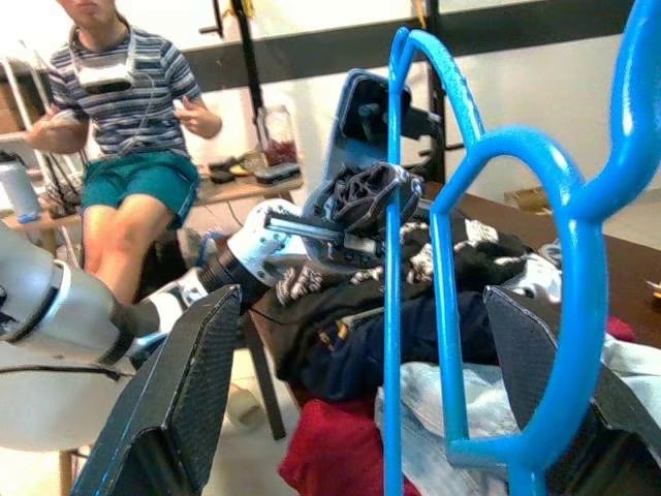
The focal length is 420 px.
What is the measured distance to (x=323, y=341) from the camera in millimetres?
454

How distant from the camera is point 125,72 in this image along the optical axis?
135.4cm

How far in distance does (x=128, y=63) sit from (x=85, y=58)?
0.445 ft

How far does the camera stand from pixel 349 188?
0.227m

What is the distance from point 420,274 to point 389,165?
32.6 centimetres

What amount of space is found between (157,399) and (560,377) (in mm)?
67

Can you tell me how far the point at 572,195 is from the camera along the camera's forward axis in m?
0.071

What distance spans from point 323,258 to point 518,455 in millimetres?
186

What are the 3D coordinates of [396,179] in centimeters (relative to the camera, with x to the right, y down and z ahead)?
(2.8, -2.7, 19.0)

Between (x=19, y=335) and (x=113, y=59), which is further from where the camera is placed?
(x=113, y=59)

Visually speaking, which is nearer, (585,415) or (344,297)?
(585,415)

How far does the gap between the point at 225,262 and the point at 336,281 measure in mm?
145

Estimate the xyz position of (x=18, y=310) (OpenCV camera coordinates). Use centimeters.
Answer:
(-22.0, 5.0, 28.9)

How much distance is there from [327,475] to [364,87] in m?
0.344

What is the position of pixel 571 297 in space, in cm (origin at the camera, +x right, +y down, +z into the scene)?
(4.0, 1.0, 7.0)

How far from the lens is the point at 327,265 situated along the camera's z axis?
26.3 centimetres

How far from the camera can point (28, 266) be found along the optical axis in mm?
295

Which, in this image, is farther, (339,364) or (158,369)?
(339,364)

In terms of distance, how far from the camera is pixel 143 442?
0.065 metres

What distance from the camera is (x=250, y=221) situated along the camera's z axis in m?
0.372

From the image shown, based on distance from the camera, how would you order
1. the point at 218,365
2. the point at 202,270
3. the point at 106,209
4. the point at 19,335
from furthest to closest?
the point at 106,209, the point at 202,270, the point at 19,335, the point at 218,365

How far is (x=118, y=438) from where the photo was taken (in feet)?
0.217

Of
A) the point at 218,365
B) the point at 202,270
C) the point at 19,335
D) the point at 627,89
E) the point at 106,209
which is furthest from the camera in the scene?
the point at 106,209
